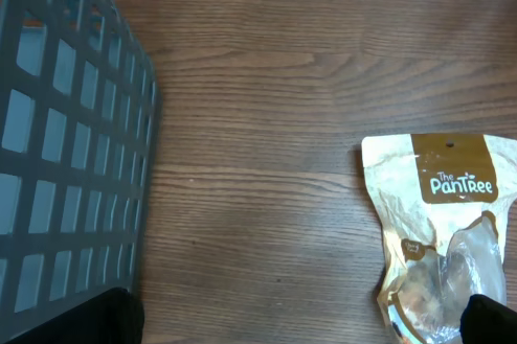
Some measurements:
Prompt: What's the distance between the gripper's fingertips and the dark plastic grid basket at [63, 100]? Answer in a sentence.
Response: Distance from the claw tips to the dark plastic grid basket is estimated at 168 mm.

Prompt: What's the distance between the gripper's fingertips and the Pantree pouch? Answer in a sentence.
Response: Distance from the claw tips to the Pantree pouch is estimated at 227 mm.

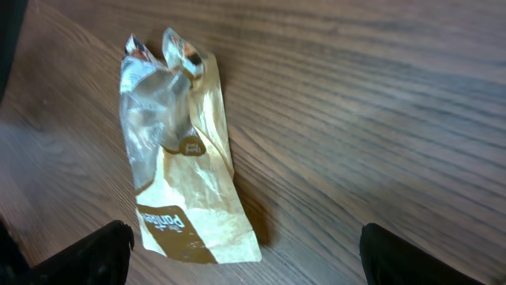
Prompt: What's the distance between the gripper's fingertips and the snack bag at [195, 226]? Answer in a sentence.
Response: Distance from the claw tips to the snack bag is estimated at 121 mm.

